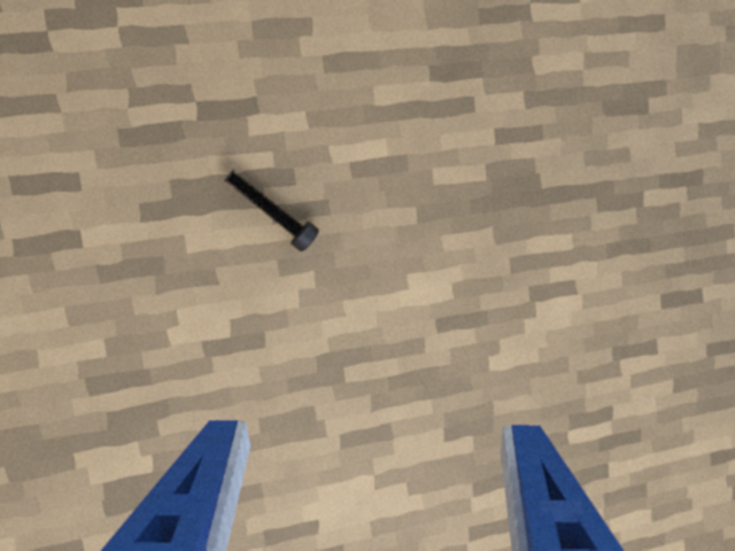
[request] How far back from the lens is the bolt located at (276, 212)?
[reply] 0.365 m
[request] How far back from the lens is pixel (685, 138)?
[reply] 0.425 m
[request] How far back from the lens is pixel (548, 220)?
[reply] 0.411 m
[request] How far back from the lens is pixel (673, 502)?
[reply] 0.457 m
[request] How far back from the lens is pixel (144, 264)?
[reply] 0.364 m
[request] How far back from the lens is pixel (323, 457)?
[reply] 0.399 m
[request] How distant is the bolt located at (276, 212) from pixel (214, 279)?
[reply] 0.047 m
